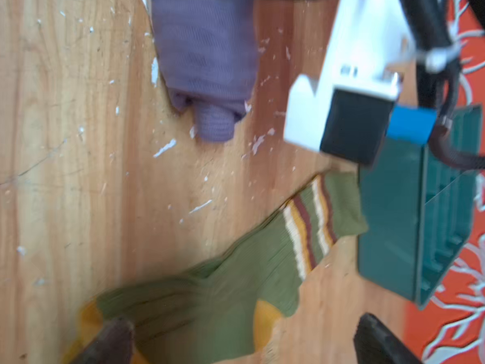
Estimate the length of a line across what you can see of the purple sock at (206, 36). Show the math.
Actual size ≈ 6.0 cm
Edges: (155, 40), (254, 33)
Size in pixels = √((254 - 155)² + (40 - 33)²) = 99 px
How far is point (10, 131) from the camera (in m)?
0.13
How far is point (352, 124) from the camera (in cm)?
12.3
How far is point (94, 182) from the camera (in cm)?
16.1
